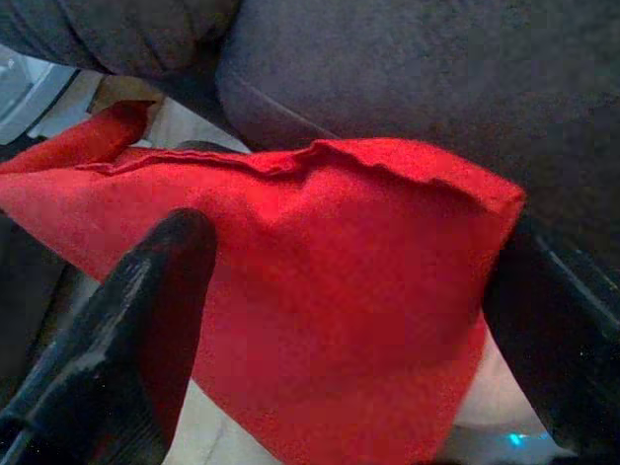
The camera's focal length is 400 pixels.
Operator: What is the distance between the camera and point (574, 364)?
Robot: About 0.065m.
Operator: Estimate the distance that separates point (570, 142) and the red fabric at (330, 264). If something is missing from the image, reply can't see it.
Robot: About 0.095m.
